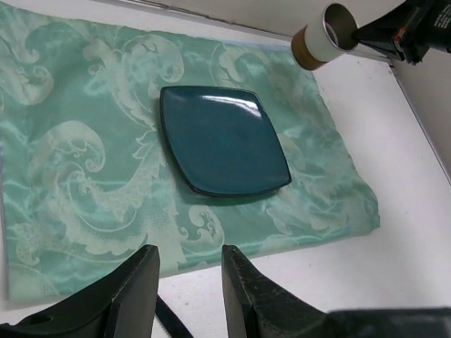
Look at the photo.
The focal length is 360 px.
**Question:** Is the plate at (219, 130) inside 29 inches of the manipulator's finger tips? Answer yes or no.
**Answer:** yes

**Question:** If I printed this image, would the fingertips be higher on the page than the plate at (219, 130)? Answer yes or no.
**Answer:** no

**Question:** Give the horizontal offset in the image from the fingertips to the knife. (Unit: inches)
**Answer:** 1.2 inches left

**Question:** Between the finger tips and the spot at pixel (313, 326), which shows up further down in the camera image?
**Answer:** the spot at pixel (313, 326)

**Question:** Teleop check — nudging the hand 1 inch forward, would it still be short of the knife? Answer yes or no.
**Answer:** yes

